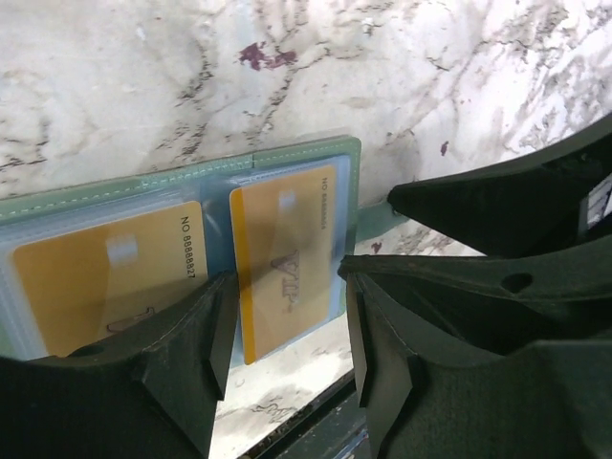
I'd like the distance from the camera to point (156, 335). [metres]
~0.083 metres
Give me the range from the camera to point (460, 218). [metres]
~0.203 metres
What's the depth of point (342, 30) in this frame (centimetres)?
~15.8 centimetres
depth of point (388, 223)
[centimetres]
~23.3 centimetres
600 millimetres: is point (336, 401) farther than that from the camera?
no
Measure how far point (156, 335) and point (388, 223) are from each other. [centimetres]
~17.4 centimetres
